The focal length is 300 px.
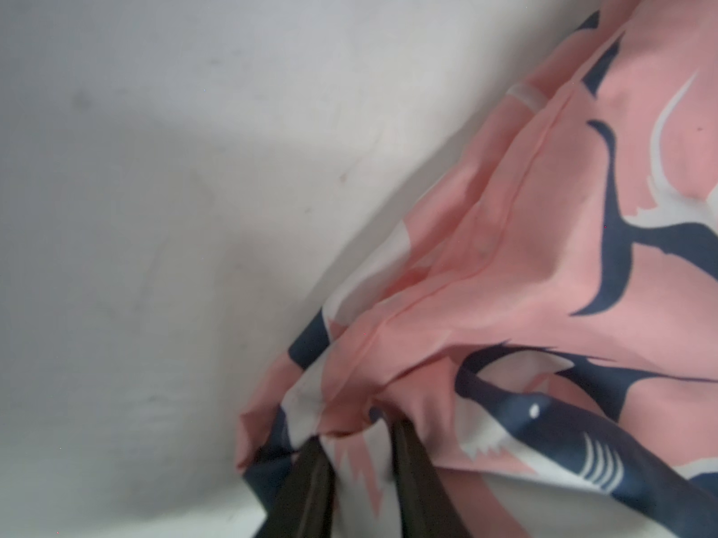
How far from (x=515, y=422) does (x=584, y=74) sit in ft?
0.309

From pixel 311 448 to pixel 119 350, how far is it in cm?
5.6

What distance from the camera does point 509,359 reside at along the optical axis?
0.315ft

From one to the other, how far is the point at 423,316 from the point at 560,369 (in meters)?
0.055

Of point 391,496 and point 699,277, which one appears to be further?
point 699,277

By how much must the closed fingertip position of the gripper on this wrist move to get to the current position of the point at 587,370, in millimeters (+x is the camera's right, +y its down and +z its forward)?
(75, -17, 4)

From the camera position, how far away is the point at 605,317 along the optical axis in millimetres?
92

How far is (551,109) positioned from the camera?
0.274ft

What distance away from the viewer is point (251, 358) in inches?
3.54

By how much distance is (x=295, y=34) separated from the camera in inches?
3.17

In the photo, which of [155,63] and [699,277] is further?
[699,277]

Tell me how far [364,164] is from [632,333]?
0.100 metres

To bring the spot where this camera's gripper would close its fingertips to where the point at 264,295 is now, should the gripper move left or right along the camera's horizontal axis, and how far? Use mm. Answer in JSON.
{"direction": "left", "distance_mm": 30}

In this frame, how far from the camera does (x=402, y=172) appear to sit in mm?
92

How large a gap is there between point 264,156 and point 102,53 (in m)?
0.041

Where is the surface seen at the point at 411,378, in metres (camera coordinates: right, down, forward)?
(0.015, 0.030, 0.087)

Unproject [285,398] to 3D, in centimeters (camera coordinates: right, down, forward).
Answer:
(-2.0, 3.4, 8.5)

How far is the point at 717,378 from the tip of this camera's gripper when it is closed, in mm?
127

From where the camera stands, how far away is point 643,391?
103 mm

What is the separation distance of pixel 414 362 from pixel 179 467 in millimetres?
74

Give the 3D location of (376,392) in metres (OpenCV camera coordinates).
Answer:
(0.005, 0.033, 0.087)

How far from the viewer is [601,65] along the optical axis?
83 millimetres

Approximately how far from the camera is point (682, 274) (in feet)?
0.318
